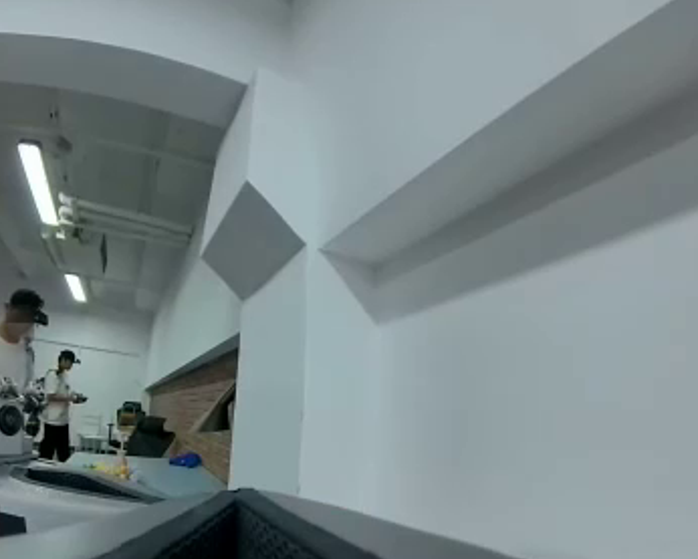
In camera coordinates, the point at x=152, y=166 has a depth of 2.4 metres.
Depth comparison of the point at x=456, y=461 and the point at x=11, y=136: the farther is the point at x=11, y=136.
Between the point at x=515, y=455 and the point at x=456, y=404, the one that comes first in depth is the point at x=515, y=455.
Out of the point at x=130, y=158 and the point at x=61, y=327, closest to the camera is the point at x=130, y=158.
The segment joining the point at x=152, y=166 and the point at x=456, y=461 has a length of 3.1 metres.
